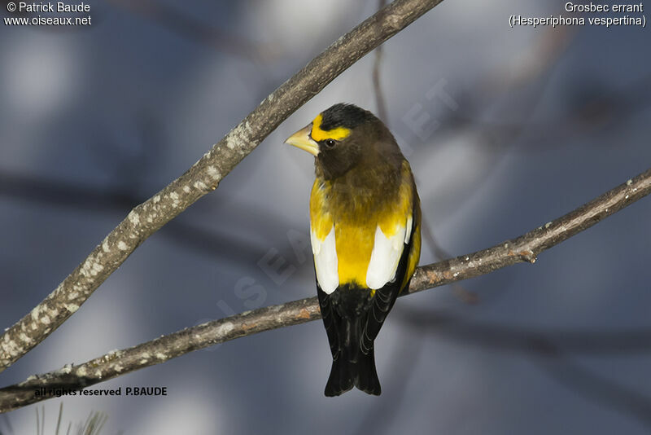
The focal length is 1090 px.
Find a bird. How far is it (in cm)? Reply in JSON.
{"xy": [358, 235], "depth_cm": 62.3}
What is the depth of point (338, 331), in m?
0.621
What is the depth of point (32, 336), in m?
0.588
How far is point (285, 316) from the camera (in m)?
0.619
